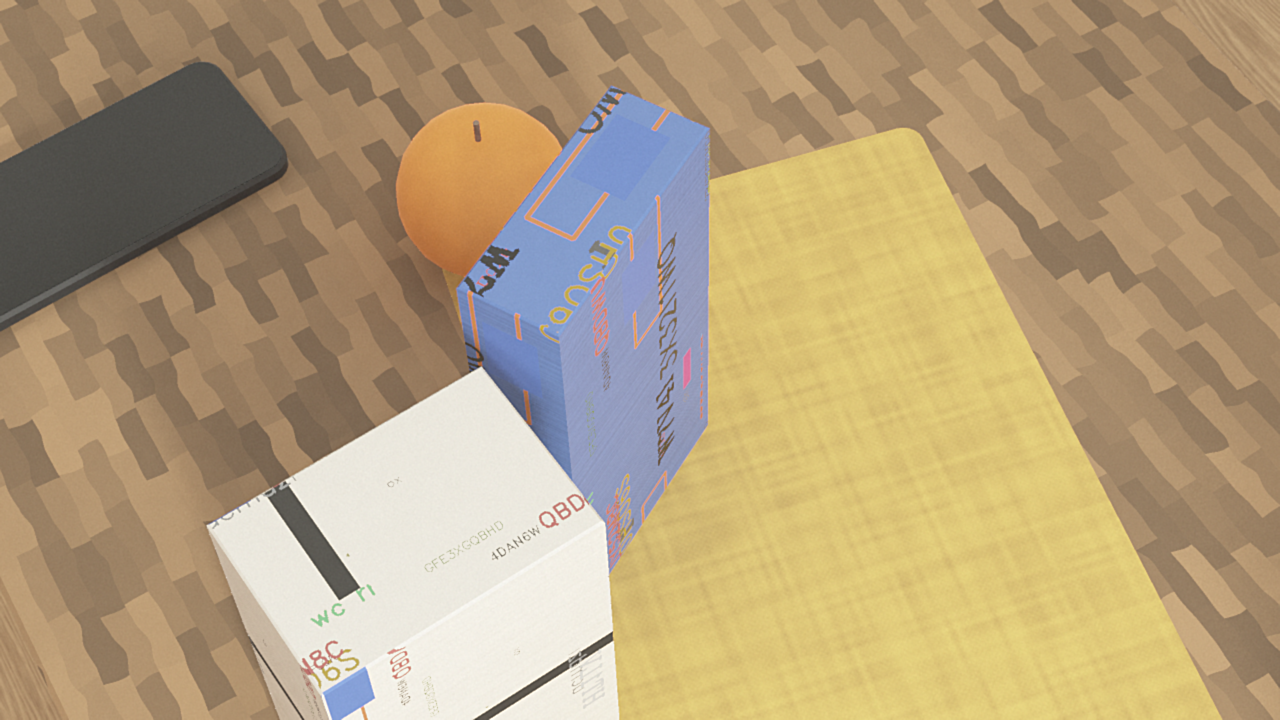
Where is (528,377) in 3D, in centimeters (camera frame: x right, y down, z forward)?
(-3.4, 0.5, 68.5)

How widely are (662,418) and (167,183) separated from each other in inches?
9.89

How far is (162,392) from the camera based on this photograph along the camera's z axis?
2.824ft

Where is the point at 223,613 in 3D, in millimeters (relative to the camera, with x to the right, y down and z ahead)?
(-151, 92, 807)

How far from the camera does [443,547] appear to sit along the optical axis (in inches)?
24.68

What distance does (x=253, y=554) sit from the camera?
24.69 inches

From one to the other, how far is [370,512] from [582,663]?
0.097m

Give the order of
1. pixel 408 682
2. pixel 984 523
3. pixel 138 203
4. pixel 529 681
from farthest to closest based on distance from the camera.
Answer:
pixel 138 203, pixel 984 523, pixel 529 681, pixel 408 682

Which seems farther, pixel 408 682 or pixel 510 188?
pixel 510 188

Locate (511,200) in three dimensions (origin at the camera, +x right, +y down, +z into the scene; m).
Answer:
(-0.049, -0.060, 0.839)

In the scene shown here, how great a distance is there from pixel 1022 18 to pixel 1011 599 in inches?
11.07

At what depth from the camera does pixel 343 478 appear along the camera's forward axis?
64.0 centimetres

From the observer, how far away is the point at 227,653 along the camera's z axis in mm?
798

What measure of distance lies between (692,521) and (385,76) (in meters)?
0.253

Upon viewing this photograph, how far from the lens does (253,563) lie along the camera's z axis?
2.052ft

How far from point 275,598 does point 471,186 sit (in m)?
0.258

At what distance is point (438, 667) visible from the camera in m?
0.633

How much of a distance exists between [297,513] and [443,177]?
23.6 cm

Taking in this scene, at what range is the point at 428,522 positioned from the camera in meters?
0.632

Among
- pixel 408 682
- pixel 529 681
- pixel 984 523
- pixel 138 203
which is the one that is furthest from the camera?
pixel 138 203

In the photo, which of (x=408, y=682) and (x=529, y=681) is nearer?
(x=408, y=682)

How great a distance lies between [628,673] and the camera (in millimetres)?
790
